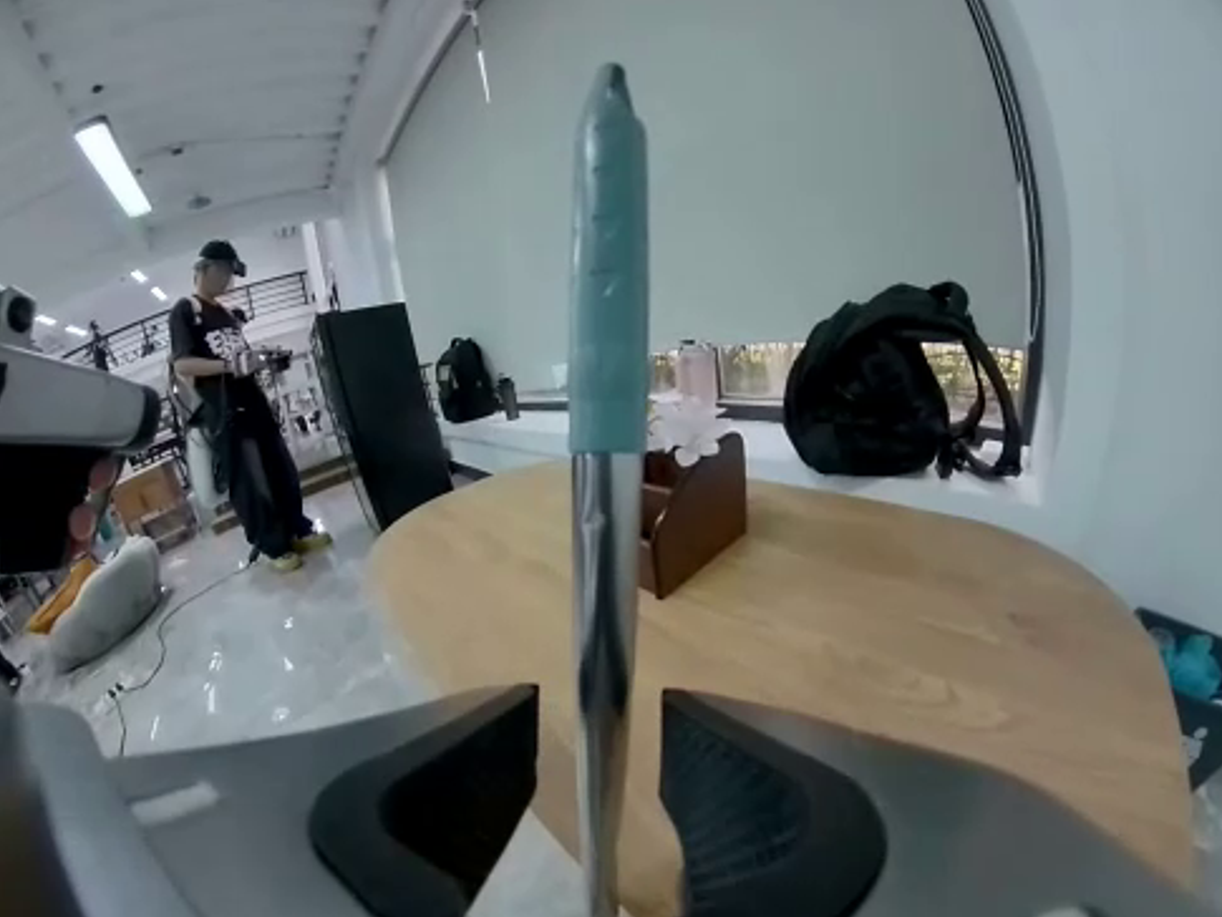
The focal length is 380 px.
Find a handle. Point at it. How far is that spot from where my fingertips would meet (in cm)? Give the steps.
Where the fingertips would meet: pixel (575, 688), depth ≈ 10.7 cm
Handle: pixel (603, 500), depth ≈ 7.9 cm
Ahead = object depth - fingertip depth = 7.9 - 10.7 = -2.8 cm
Right of the fingertips ≈ 0.8 cm
Down from the fingertips ≈ -5.5 cm
Distance = √(ahead² + right² + down²) = √((-2.8)² + 0.8² + (-5.5)²) = 6.2 cm
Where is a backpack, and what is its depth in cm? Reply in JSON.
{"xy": [888, 386], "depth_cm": 53.5}
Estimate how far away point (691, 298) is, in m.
1.026
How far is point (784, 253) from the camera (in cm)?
78.1
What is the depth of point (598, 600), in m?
0.084
